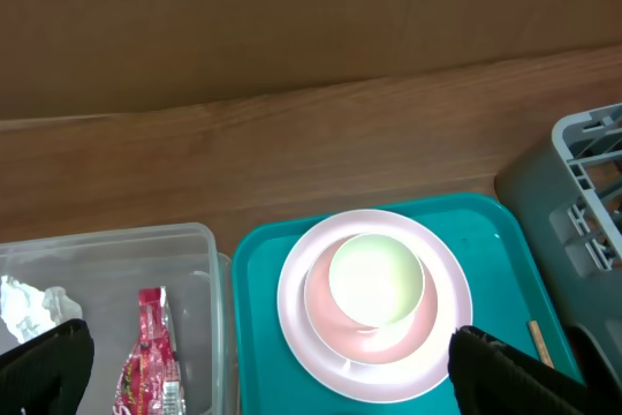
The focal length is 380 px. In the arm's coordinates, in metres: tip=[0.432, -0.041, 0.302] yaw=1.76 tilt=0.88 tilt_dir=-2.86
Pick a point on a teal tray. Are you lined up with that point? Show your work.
Teal tray: at (470, 220)
Where the gripper would land, going straight down: (305, 365)
Offset right in the picture ≈ 0.181 m
Offset up in the picture ≈ 0.144 m
Picture right, in the arm's axes = (cos(yaw), sin(yaw)) = (cos(1.76), sin(1.76)) = (-0.188, 0.982)
Picture up, in the arm's axes = (-sin(yaw), cos(yaw)) = (-0.982, -0.188)
Move = offset right × picture right + offset up × picture up = 0.181 × (-0.188, 0.982) + 0.144 × (-0.982, -0.188) = (-0.175, 0.151) m
New position = tip + move = (0.432, -0.041) + (-0.175, 0.151) = (0.257, 0.110) m
Length of the move = √((-0.175)² + 0.151²) = 0.231 m
Lined up (within 0.02 m)? 0.231 ≥ 0.02, so no
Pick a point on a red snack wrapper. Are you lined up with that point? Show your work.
Red snack wrapper: at (150, 392)
Where the gripper would land, going straight down: (305, 365)
Offset right in the picture ≈ -0.149 m
Offset up in the picture ≈ -0.024 m
Picture right, in the arm's axes = (cos(yaw), sin(yaw)) = (cos(1.76), sin(1.76)) = (-0.188, 0.982)
Picture up, in the arm's axes = (-sin(yaw), cos(yaw)) = (-0.982, -0.188)
Move = offset right × picture right + offset up × picture up = -0.149 × (-0.188, 0.982) + (-0.024) × (-0.982, -0.188) = (0.052, -0.142) m
New position = tip + move = (0.432, -0.041) + (0.052, -0.142) = (0.484, -0.183) m
Length of the move = √(0.052² + (-0.142)²) = 0.151 m
Lined up (within 0.02 m)? 0.151 ≥ 0.02, so no
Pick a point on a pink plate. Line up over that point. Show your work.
Pink plate: at (393, 382)
Where the gripper would land, going straight down: (305, 365)
Offset right in the picture ≈ 0.080 m
Offset up in the picture ≈ -0.014 m
Picture right, in the arm's axes = (cos(yaw), sin(yaw)) = (cos(1.76), sin(1.76)) = (-0.188, 0.982)
Picture up, in the arm's axes = (-sin(yaw), cos(yaw)) = (-0.982, -0.188)
Move = offset right × picture right + offset up × picture up = 0.080 × (-0.188, 0.982) + (-0.014) × (-0.982, -0.188) = (-0.001, 0.081) m
New position = tip + move = (0.432, -0.041) + (-0.001, 0.081) = (0.431, 0.040) m
Length of the move = √((-0.001)² + 0.081²) = 0.081 m
Already lined up (within 0.02 m)? 0.081 ≥ 0.02, so no
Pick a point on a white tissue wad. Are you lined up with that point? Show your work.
White tissue wad: at (35, 310)
Where the gripper would land, going straight down: (305, 365)
Offset right in the picture ≈ -0.259 m
Offset up in the picture ≈ 0.047 m
Picture right, in the arm's axes = (cos(yaw), sin(yaw)) = (cos(1.76), sin(1.76)) = (-0.188, 0.982)
Picture up, in the arm's axes = (-sin(yaw), cos(yaw)) = (-0.982, -0.188)
Move = offset right × picture right + offset up × picture up = -0.259 × (-0.188, 0.982) + 0.047 × (-0.982, -0.188) = (0.003, -0.263) m
New position = tip + move = (0.432, -0.041) + (0.003, -0.263) = (0.435, -0.304) m
Length of the move = √(0.003² + (-0.263)²) = 0.263 m
Lined up (within 0.02 m)? 0.263 ≥ 0.02, so no
